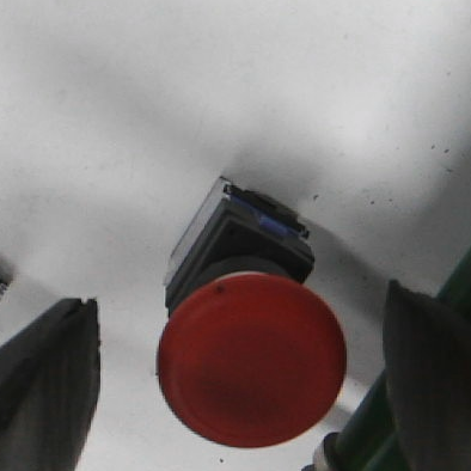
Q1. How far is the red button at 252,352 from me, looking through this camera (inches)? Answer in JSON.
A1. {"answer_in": 4.5}

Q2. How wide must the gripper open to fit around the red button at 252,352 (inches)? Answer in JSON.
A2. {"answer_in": 1.5}

